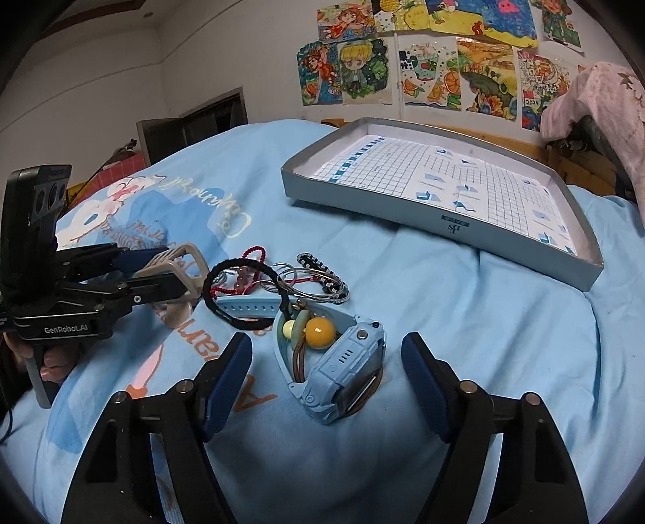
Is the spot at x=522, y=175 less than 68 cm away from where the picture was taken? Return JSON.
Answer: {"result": true}
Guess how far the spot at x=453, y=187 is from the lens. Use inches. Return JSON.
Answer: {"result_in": 9.8}
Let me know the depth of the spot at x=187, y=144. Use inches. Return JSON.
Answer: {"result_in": 69.3}
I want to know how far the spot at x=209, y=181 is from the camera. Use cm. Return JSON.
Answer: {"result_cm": 29.3}
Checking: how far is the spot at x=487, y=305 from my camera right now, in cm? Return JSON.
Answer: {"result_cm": 13.6}
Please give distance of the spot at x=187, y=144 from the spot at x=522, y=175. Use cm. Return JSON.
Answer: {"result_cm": 235.8}
